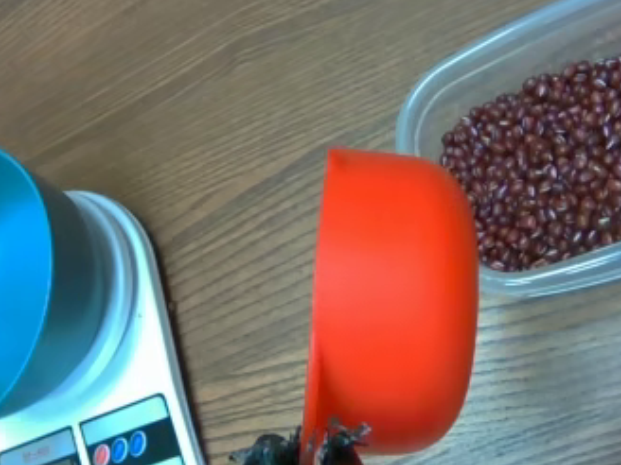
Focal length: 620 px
How far away does the orange scoop at (392, 293) sit from the point where this was shot?
A) 9.6 centimetres
B) 6.0 centimetres
C) 15.5 centimetres
Answer: A
How much further from the lens than the spot at pixel (527, 326) is the white scale at (88, 437)?
A) 6.9 centimetres
B) 4.6 centimetres
Answer: A
What's the z-distance of the spot at pixel (489, 14) from the camera?
A) 36.0 centimetres
B) 58.2 centimetres
Answer: A
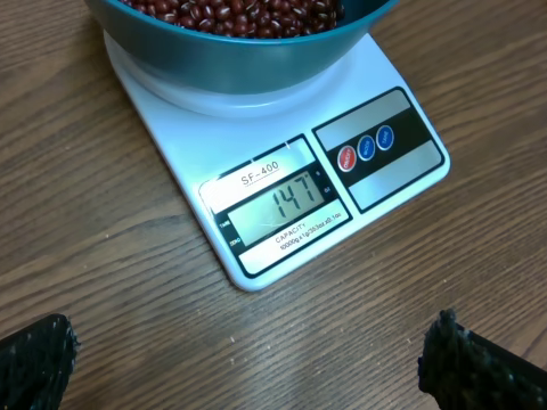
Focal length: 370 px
How far away does the scale at (390, 160) sit from the point where this was shot?
A) 6.5 centimetres
B) 12.0 centimetres
C) 40.6 centimetres
D) 22.1 centimetres
Answer: D
What's the z-distance of the spot at pixel (324, 180) from the camera?
A) 11.9 centimetres
B) 20.9 centimetres
Answer: B
